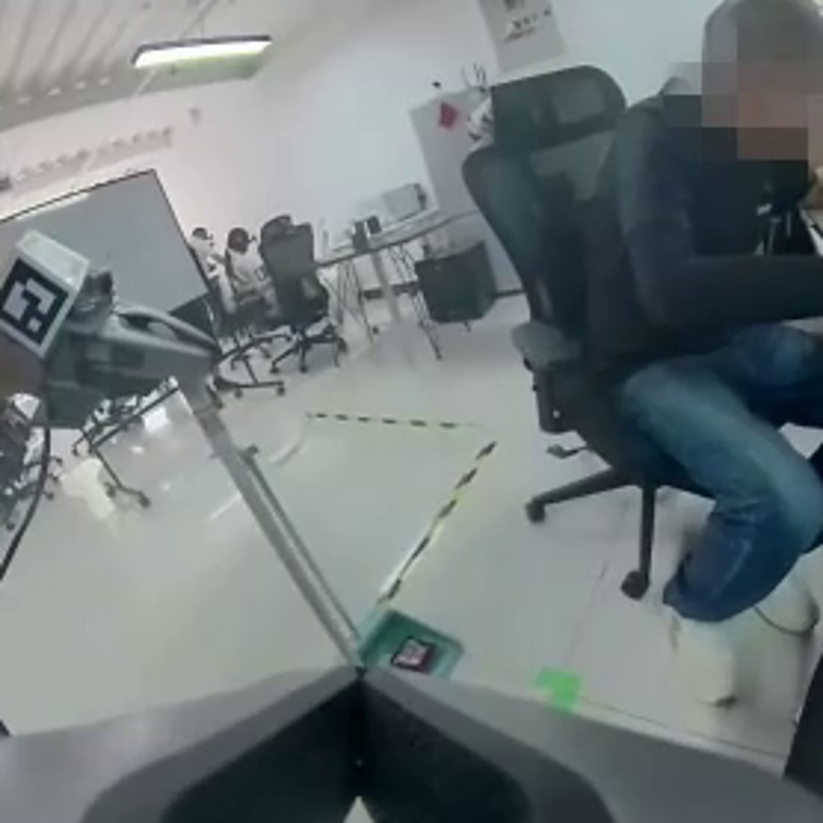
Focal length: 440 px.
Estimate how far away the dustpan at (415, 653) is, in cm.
111.0
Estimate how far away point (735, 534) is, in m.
0.513
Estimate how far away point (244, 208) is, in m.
4.558
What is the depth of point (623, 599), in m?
0.971
